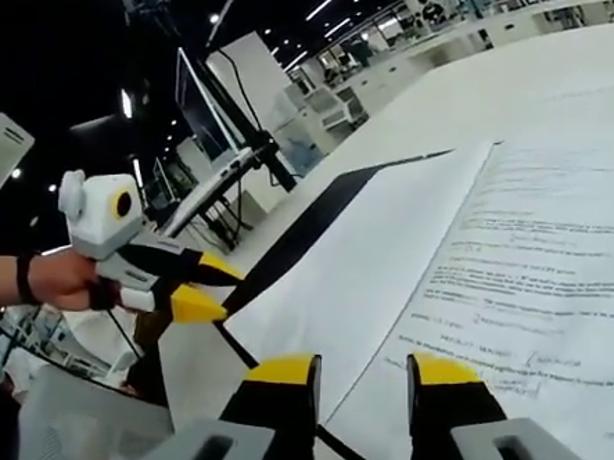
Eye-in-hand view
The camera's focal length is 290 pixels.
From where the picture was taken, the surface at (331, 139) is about 341.8 cm away.
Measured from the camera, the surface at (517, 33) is 128.7 cm away.
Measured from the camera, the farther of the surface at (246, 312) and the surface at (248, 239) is the surface at (248, 239).
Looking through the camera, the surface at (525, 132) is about 23.9 cm away.
